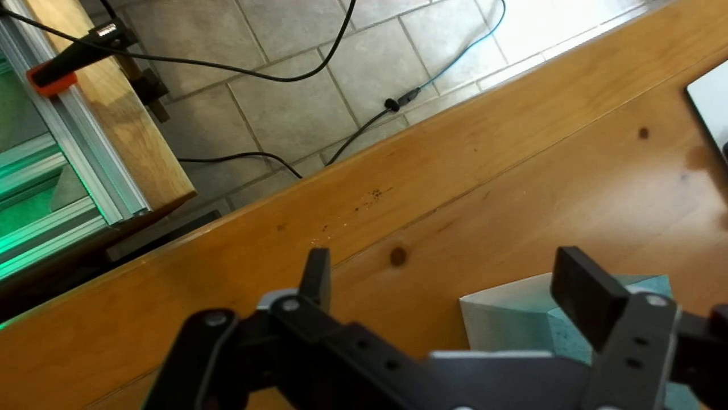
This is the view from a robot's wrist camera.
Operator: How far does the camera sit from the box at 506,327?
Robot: The box at 506,327 appears at a camera distance of 0.35m.
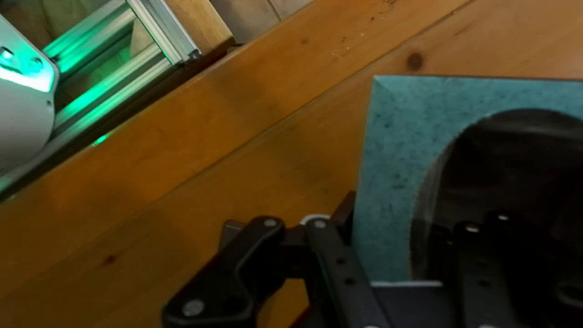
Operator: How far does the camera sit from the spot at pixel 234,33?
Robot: The spot at pixel 234,33 appears at a camera distance of 1.22m.
